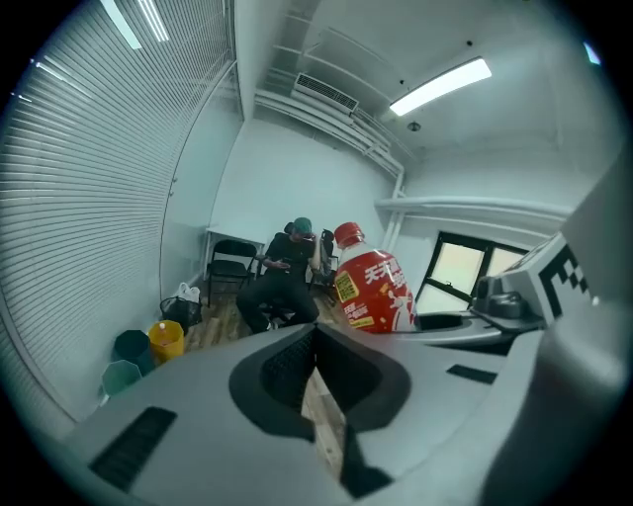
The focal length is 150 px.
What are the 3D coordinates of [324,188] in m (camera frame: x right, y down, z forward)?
(0.170, -1.033, 2.219)

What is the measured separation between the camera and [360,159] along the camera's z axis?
91.56 inches

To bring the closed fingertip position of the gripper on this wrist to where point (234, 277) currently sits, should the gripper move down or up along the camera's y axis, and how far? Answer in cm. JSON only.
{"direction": "down", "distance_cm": 19.6}

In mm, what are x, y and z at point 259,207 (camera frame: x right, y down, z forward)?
(-752, -642, 1923)

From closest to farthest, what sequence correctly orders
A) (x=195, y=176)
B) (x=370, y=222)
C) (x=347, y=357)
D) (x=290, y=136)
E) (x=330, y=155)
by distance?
(x=347, y=357)
(x=195, y=176)
(x=290, y=136)
(x=330, y=155)
(x=370, y=222)

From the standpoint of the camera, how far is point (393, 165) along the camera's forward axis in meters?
2.206

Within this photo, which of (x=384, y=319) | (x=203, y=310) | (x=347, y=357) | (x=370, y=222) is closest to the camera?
(x=347, y=357)

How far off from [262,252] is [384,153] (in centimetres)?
239.3

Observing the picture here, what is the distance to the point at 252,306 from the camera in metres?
0.981

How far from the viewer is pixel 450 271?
187.7cm

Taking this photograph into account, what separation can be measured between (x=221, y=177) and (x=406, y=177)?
310.2 centimetres

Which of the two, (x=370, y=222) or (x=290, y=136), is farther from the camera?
(x=370, y=222)

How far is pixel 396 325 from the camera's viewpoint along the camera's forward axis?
9.7 cm

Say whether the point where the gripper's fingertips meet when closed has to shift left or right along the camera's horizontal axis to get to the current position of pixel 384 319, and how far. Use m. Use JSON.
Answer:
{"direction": "right", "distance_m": 0.045}

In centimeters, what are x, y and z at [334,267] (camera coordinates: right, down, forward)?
(37.7, 25.6, 267.1)

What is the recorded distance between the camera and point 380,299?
0.340ft

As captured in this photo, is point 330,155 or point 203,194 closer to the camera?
point 203,194

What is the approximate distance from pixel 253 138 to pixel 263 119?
37.5 centimetres

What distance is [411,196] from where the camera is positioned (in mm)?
2254

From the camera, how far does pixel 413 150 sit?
2.034 metres

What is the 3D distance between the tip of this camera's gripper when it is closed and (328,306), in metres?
2.217

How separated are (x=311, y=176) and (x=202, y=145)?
151.3cm

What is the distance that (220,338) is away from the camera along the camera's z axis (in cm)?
100.6

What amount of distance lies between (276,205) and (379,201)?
1.900 m

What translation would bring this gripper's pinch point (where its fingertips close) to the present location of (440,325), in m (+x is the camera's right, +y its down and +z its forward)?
(0.120, 0.020, 0.003)

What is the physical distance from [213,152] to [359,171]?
224.4 cm

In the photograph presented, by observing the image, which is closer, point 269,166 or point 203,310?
point 203,310
